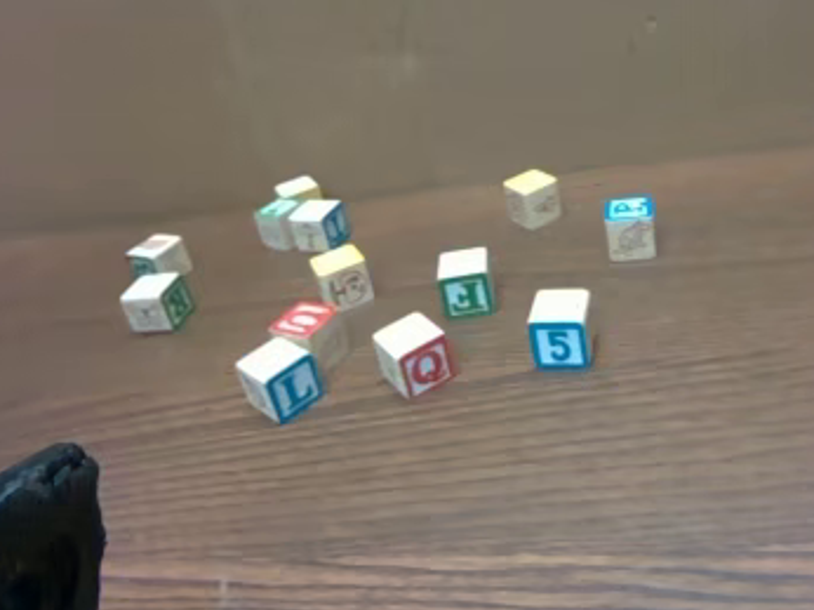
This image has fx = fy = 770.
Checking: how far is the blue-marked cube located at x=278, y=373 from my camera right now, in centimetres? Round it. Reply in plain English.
The blue-marked cube located at x=278, y=373 has a depth from the camera of 40cm.
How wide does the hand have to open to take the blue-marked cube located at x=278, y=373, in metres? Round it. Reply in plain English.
From the image, the width of the blue-marked cube located at x=278, y=373 is estimated at 0.04m.
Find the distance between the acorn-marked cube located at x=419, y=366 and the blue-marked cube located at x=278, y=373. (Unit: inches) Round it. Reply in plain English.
The segment joining the acorn-marked cube located at x=419, y=366 and the blue-marked cube located at x=278, y=373 has a length of 3in.
